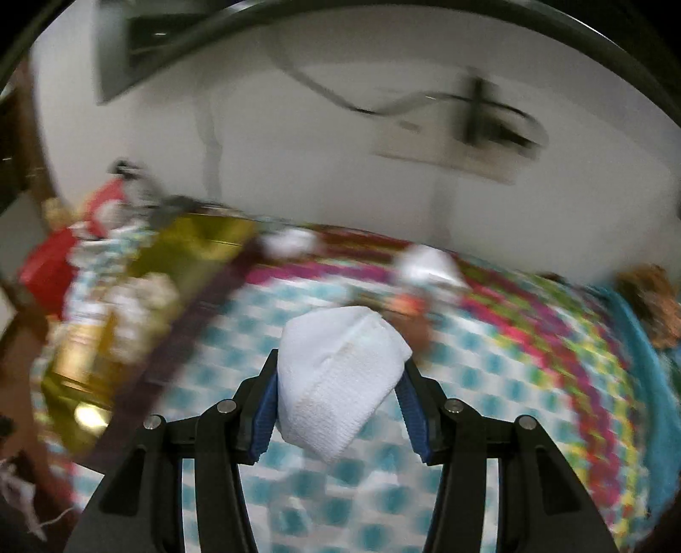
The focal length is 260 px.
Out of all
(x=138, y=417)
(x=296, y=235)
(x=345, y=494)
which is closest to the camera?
(x=345, y=494)

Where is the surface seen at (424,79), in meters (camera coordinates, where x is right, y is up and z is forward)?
(0.092, 0.225, 0.205)

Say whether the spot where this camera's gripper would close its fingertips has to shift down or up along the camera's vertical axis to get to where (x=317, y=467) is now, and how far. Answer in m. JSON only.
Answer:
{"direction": "down", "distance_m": 0.098}

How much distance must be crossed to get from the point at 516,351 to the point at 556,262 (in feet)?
0.560

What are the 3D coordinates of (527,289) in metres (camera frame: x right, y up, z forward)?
(0.249, 0.000, 0.283)

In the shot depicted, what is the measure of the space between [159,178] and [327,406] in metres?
0.626

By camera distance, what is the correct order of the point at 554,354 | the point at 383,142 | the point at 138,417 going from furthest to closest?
the point at 383,142 > the point at 554,354 > the point at 138,417

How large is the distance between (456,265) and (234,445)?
32.6 cm

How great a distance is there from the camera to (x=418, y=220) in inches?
13.11

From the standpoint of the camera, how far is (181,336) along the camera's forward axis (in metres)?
0.221

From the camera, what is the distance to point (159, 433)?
5.6 centimetres

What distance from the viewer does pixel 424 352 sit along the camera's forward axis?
23.3cm

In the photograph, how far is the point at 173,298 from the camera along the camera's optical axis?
0.290 meters

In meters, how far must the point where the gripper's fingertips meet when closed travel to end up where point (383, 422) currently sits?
0.098

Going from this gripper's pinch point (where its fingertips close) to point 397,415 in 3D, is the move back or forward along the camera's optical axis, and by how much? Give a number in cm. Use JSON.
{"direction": "forward", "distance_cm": 6.3}

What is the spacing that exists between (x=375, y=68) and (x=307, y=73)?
8.6 centimetres

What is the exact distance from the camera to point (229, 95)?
0.288 m

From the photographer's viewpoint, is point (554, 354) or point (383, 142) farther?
point (383, 142)

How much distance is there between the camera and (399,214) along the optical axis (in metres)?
0.338

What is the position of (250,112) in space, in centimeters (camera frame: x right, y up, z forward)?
(-12.9, 25.5, 30.1)

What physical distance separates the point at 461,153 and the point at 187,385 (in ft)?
1.247

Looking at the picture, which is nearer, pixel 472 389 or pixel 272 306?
pixel 472 389

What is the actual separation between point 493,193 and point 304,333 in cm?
29.0

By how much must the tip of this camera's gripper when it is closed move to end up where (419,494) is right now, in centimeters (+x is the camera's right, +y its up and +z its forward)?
(5.8, -11.5, 1.2)

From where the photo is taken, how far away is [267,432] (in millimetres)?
79

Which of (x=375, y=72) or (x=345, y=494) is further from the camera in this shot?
(x=375, y=72)

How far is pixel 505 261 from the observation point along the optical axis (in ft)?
1.031
